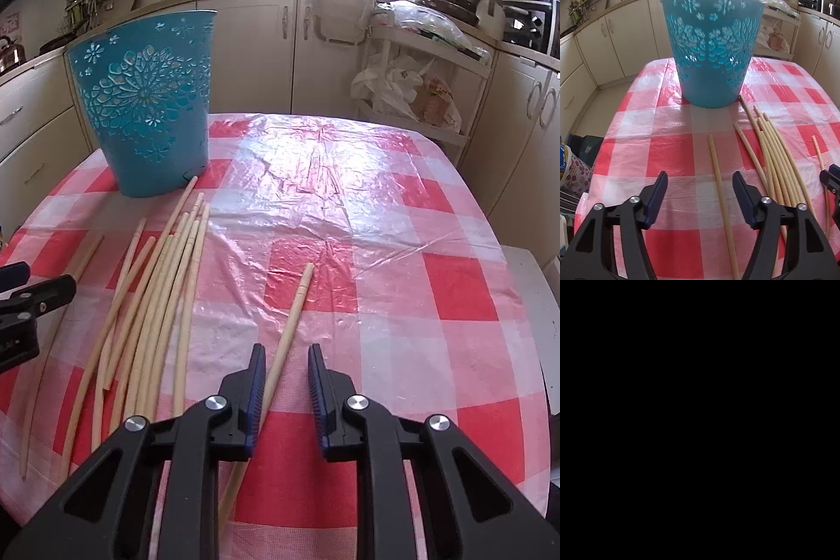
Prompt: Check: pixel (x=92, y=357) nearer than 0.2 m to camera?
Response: yes

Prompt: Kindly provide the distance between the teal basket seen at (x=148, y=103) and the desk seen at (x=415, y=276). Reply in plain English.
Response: My estimate is 0.223 m.

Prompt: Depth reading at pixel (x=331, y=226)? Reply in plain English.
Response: Around 0.187 m.

